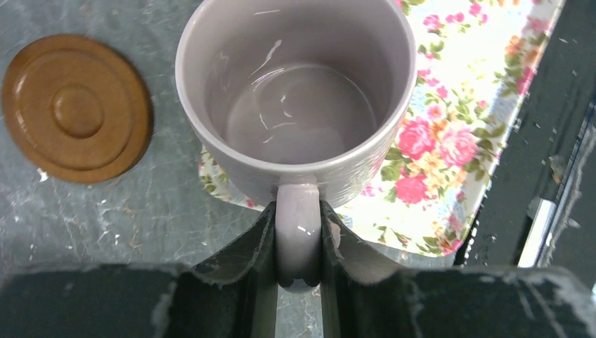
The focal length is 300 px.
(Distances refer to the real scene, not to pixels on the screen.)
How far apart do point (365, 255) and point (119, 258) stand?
255 millimetres

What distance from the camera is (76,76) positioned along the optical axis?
22.2 cm

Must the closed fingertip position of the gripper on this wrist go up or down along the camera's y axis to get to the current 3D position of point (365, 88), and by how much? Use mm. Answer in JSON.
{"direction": "up", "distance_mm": 61}

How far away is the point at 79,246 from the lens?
25.8 cm

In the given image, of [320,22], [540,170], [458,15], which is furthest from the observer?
[540,170]

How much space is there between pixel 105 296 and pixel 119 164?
0.235 metres

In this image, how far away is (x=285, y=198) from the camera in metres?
0.108

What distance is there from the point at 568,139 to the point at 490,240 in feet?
0.325

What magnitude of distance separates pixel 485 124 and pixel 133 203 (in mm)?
289

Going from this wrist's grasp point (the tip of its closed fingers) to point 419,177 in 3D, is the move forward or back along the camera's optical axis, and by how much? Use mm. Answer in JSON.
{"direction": "forward", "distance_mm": 92}

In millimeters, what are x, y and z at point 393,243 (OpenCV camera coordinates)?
(71, 58, 240)

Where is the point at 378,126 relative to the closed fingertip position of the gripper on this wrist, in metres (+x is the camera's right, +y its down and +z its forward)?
(0.041, -0.041, 0.006)

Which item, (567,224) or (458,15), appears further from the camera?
(567,224)

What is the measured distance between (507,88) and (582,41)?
0.065 metres

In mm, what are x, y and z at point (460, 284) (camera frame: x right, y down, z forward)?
(17, 12, 33)

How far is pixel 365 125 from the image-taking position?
0.529ft

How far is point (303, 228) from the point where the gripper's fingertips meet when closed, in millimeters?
47

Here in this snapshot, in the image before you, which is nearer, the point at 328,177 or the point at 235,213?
the point at 328,177

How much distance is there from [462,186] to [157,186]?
0.247 m

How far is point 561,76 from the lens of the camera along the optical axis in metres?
0.228

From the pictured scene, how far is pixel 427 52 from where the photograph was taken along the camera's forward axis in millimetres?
222

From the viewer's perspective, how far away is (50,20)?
0.224m

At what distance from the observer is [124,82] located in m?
0.222

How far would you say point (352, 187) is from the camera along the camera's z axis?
0.444ft

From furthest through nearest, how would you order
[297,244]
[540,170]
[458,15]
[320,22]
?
[540,170] → [458,15] → [320,22] → [297,244]

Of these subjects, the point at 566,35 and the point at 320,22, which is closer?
the point at 320,22

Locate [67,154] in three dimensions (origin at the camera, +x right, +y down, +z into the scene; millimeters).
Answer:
(-182, -12, 232)
